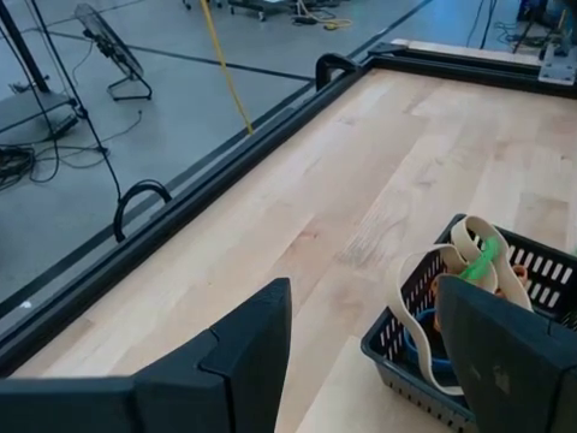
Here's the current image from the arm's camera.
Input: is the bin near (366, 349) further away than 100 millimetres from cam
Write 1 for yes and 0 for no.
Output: 1
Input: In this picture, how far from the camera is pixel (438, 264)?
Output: 276 millimetres
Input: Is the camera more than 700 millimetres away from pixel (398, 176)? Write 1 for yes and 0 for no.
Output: 0
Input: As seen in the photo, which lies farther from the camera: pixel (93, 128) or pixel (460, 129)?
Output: Pixel (93, 128)
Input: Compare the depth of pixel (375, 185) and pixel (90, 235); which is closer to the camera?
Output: Pixel (375, 185)
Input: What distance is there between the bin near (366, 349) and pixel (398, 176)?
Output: 261 millimetres
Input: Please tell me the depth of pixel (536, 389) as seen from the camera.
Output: 59 millimetres
